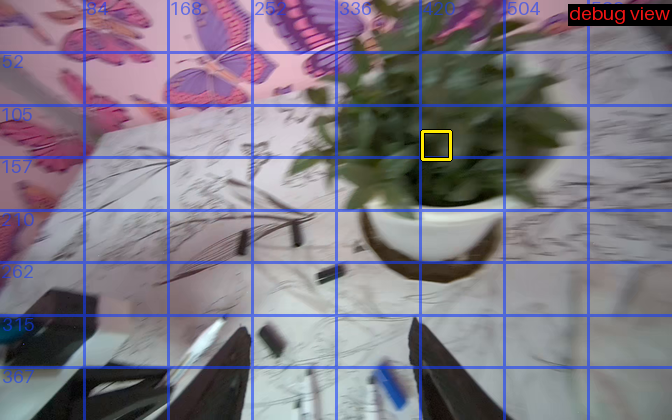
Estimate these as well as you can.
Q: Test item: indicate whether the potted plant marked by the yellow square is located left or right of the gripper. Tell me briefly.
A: From what I can see, right.
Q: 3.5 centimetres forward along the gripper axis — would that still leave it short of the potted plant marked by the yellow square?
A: yes
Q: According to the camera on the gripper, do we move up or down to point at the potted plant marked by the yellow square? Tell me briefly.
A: Up in the wrist-cam view.
